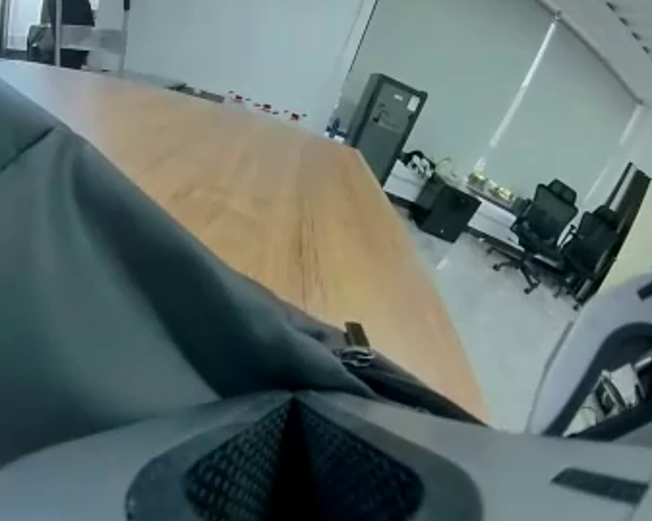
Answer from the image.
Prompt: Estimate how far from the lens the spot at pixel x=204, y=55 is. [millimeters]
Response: 2007

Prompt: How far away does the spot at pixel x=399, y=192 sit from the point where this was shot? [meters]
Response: 2.831

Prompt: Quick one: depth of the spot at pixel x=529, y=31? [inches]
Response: 81.5

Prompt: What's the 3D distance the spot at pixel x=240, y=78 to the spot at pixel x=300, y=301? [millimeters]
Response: 2613

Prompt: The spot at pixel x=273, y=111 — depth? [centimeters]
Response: 232.0

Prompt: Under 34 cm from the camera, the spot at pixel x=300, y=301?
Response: Yes

